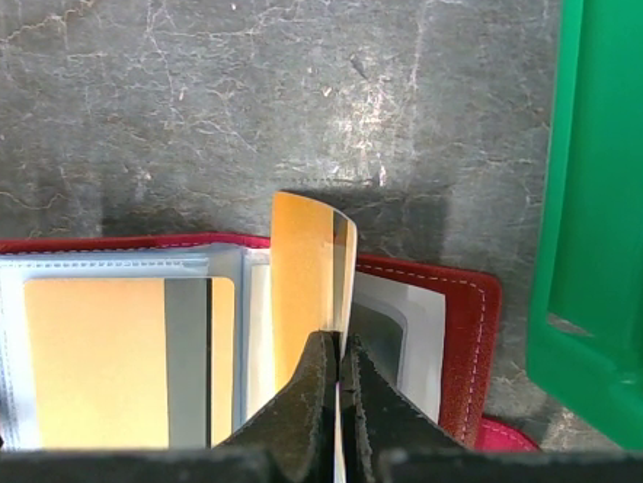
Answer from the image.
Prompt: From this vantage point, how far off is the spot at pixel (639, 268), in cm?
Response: 9.3 centimeters

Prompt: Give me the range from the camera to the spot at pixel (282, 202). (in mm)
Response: 162 millimeters

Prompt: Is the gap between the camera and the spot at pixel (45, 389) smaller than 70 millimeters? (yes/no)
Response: no

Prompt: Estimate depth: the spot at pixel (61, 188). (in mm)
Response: 193 millimeters

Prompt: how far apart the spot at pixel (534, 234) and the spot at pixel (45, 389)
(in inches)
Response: 5.7 inches

